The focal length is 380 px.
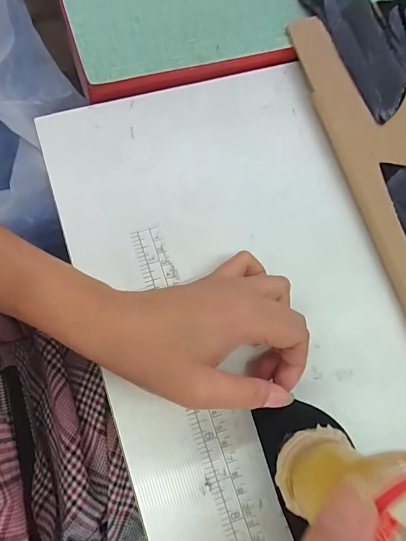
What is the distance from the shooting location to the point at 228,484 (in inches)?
9.37

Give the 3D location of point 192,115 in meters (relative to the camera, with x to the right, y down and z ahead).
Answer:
(-0.009, -0.122, 0.308)

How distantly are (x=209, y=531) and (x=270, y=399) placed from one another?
9.4cm

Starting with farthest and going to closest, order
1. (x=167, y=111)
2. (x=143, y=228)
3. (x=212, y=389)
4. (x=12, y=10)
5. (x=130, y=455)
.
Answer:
(x=12, y=10) → (x=167, y=111) → (x=143, y=228) → (x=130, y=455) → (x=212, y=389)

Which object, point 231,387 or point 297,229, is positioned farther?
point 297,229

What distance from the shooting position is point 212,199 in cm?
29.0

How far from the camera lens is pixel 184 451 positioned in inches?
9.36

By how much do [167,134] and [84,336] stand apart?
177 millimetres

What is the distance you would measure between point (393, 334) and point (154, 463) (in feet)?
0.614

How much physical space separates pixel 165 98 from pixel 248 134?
7.3 centimetres

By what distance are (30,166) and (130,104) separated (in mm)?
203

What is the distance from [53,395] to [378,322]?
0.254m

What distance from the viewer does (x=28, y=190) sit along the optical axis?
0.439 metres

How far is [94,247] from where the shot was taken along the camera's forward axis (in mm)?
268

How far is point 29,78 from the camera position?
51.6cm

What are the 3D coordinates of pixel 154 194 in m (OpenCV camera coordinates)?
(-0.037, -0.057, 0.290)

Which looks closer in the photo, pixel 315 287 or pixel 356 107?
pixel 315 287

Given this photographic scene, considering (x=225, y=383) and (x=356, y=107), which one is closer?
(x=225, y=383)

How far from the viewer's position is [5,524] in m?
0.208

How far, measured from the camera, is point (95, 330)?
20.2 centimetres

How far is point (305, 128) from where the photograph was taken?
0.324m

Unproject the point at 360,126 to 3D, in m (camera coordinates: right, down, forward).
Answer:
(0.123, -0.113, 0.316)

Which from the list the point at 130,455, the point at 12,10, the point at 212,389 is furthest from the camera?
the point at 12,10
